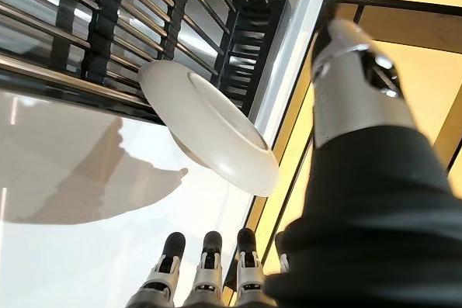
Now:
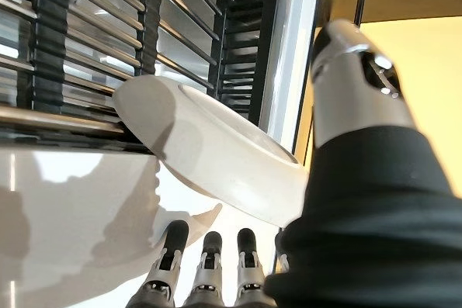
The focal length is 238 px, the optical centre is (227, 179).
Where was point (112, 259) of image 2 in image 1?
[137, 187]
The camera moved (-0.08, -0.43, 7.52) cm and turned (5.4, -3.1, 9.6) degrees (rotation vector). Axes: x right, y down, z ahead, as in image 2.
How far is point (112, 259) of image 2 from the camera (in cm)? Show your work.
In image 1: (137, 187)
Lens distortion: small
Without the rotation = (137, 187) rotated by (-5.4, 3.1, -9.6) degrees = (155, 223)
Disparity in x = 155 - 112 = 43 px
Pixels from centre = 155 - 227 = -72 px
Depth = (focal length · move right - pixels from centre · move ahead) / disparity = (238 · (-0.08) - (-72) · 7.52) / 43 = (-19.04 - (-541.44)) / 43 = 522.4 / 43 = 12.1 cm
